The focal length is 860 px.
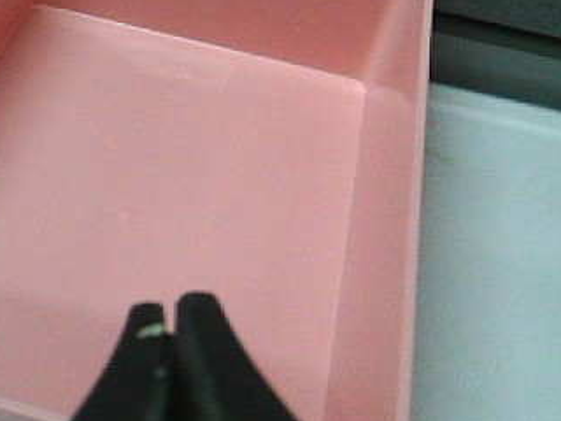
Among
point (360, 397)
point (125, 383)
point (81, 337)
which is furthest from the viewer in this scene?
point (81, 337)

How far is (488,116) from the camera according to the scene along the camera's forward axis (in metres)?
0.548

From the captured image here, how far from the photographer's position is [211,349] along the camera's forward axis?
0.320ft

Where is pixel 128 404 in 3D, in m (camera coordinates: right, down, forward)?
(-0.015, 0.019, 0.086)

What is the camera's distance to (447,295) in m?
0.451

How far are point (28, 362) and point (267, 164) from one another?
0.568 feet

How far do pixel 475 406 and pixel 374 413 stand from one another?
0.117 meters

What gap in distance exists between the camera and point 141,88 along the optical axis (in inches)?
19.57

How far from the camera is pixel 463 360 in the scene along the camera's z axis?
42.8cm

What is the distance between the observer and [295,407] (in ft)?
1.268

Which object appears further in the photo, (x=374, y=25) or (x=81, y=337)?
(x=374, y=25)

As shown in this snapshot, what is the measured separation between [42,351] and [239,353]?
0.978ft

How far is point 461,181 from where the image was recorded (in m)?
0.505

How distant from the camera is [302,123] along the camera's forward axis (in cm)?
50.5

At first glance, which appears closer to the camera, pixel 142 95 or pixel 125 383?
pixel 125 383

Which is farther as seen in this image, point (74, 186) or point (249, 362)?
point (74, 186)

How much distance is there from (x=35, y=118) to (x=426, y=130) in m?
0.231

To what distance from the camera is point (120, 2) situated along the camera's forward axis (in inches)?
20.47

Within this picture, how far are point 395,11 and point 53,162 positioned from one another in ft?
0.685

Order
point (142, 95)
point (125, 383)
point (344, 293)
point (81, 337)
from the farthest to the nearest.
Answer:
point (142, 95) > point (344, 293) > point (81, 337) > point (125, 383)

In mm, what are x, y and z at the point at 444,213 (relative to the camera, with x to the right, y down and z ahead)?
(88, 1, 487)

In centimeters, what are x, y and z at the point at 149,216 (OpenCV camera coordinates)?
(-6.6, 0.3, 43.7)

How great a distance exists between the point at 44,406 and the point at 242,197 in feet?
0.502
